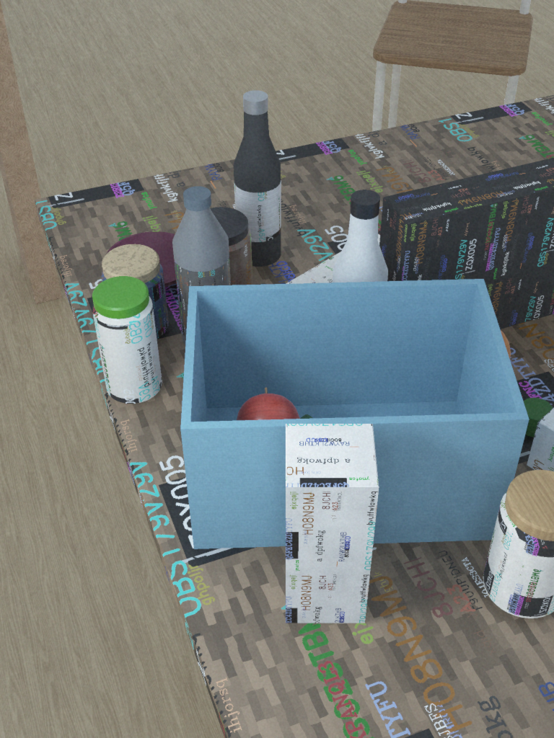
What distance separates the jar at (127,339) from the box at (329,521)? No need to be exact. Write numbers in words.
thirty-five centimetres
Depth of the bottle at (259,181) from the viewer? No need to be exact. Write numbers in words.
one hundred seventeen centimetres
Estimate the distance between the camera and pixel (62,46). No need to be exact. Write numbers in words.
three hundred eighty-three centimetres
In terms of distance from the camera, does the jar at (127,339) exceed the box at (329,521)?
yes
Length of the straight line joining the bottle at (259,181) and pixel (140,726)? No need to be exact. Write numbers in words.
one hundred five centimetres
Give an estimate of the distance between pixel (62,46) and pixel (58,678). No need to be exact. Write numbers in words.
two hundred eighty-six centimetres
Pixel (158,440) is how far from the camera? No need to be exact. Write numbers in words.
one hundred two centimetres
What's the camera depth reading for pixel (347,538)? No need to be exact. Write numbers in words.
seventy-seven centimetres
